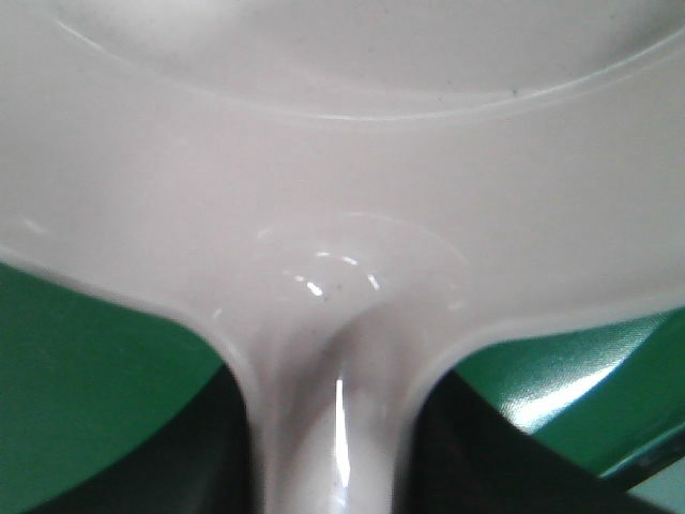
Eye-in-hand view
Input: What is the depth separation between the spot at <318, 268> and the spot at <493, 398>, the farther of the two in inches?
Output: 3.5 inches.
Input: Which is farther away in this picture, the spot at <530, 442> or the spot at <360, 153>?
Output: The spot at <360, 153>.
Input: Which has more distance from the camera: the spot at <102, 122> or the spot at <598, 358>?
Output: The spot at <598, 358>.
